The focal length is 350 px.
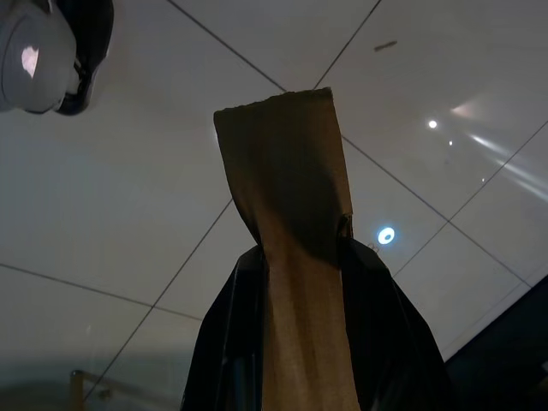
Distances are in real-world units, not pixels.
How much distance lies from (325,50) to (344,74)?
59mm

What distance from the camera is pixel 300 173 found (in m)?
0.103

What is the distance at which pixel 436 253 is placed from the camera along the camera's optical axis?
0.990 metres

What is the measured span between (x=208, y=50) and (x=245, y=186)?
537 mm

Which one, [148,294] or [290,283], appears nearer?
[290,283]

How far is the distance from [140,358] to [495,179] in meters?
1.052

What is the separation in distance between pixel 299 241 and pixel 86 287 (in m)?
0.816

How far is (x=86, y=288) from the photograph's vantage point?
2.534 feet

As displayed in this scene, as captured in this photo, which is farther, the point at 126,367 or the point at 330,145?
the point at 126,367

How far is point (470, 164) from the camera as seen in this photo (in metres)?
0.874

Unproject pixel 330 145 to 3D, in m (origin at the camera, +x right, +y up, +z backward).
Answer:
(0.016, 0.017, -0.104)

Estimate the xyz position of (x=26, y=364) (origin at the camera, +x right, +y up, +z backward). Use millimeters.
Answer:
(-609, -394, -840)

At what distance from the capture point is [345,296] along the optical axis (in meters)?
0.098

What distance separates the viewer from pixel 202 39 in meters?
0.560

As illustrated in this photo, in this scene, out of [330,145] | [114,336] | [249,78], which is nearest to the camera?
[330,145]

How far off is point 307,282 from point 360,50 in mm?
623

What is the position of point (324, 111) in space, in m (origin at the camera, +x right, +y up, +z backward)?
(0.014, 0.027, -0.104)

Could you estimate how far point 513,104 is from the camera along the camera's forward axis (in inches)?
33.01

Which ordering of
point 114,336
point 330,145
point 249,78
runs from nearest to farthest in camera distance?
point 330,145 → point 249,78 → point 114,336

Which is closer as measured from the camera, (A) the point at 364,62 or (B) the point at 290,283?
(B) the point at 290,283

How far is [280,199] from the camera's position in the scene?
0.103 meters

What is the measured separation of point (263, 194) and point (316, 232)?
2.0 centimetres

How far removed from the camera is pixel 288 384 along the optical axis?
0.374ft
